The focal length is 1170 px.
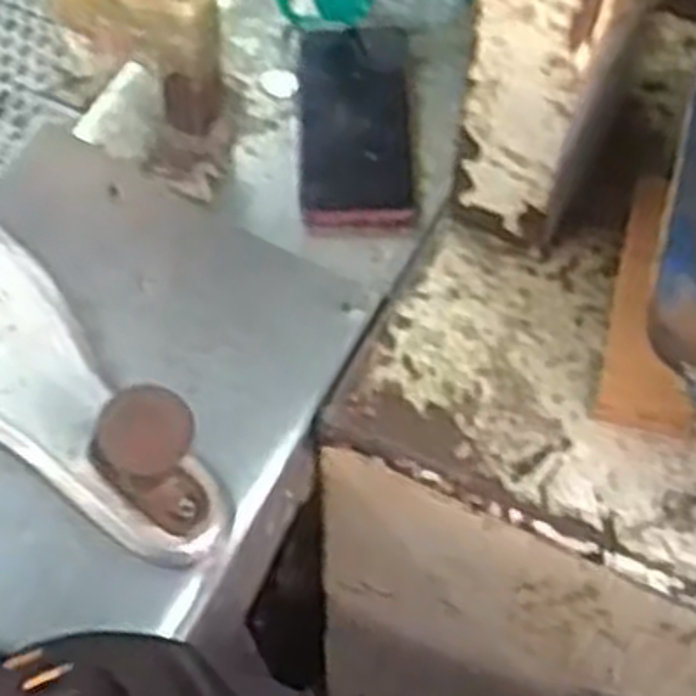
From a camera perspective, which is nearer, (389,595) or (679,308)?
(679,308)

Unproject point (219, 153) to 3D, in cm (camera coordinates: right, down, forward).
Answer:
(-8.4, -12.8, 77.8)

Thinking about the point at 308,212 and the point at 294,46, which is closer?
the point at 308,212

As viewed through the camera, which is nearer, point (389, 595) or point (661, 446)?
point (661, 446)

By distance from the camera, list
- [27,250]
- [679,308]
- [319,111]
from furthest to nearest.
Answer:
[319,111], [27,250], [679,308]

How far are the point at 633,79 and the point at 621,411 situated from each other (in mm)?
258

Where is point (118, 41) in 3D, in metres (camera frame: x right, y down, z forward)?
(-0.137, -0.182, 0.712)

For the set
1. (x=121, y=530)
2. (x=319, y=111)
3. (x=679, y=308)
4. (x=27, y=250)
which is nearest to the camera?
(x=679, y=308)

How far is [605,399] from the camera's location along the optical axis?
2.199 ft

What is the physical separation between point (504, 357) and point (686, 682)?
0.750ft

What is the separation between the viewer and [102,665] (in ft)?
1.492

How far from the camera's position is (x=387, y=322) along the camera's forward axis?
70.0 cm

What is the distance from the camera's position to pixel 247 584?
2.161ft

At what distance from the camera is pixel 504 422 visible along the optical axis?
2.175 feet

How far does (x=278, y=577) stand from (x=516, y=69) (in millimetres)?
902

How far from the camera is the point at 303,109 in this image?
0.788 m

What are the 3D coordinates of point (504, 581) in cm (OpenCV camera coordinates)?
(9.4, 14.0, 69.0)

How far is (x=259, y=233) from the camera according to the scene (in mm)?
742

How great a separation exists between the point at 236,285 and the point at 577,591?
10.79 inches

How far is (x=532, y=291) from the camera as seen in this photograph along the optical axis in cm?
71.4

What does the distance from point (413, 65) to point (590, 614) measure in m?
0.390

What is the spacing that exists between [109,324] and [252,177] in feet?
0.489

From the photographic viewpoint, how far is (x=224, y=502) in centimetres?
63.9
